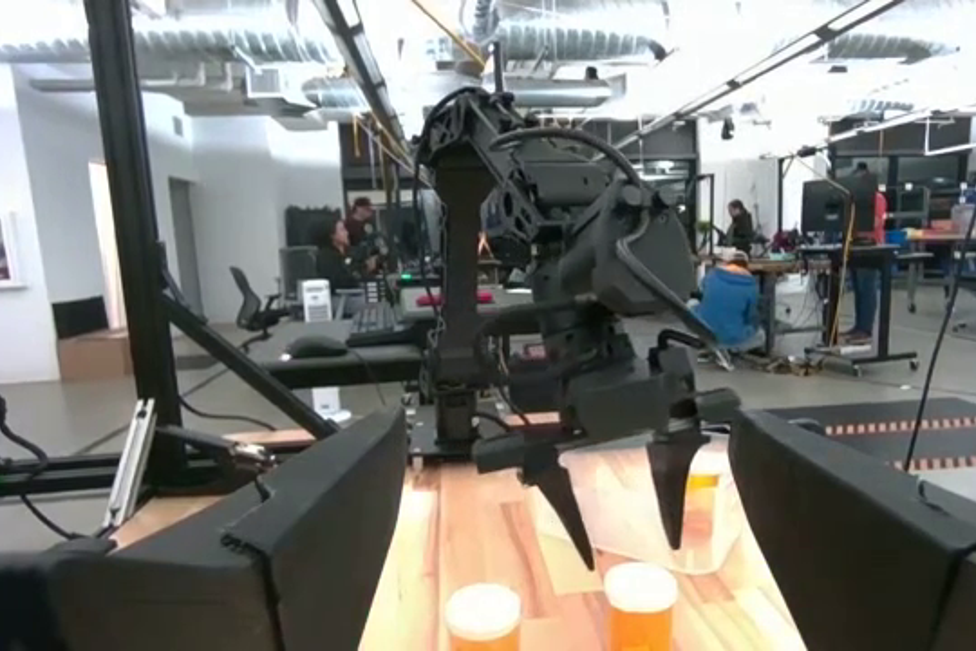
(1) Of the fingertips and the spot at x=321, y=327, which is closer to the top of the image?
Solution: the spot at x=321, y=327
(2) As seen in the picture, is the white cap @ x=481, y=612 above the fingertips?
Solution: no
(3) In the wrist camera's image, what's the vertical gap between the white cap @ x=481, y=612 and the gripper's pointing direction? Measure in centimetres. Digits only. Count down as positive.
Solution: 22.7
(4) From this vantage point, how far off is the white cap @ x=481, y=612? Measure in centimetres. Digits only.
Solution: 34.9
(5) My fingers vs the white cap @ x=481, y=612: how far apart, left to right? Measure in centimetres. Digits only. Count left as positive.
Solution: 3.5
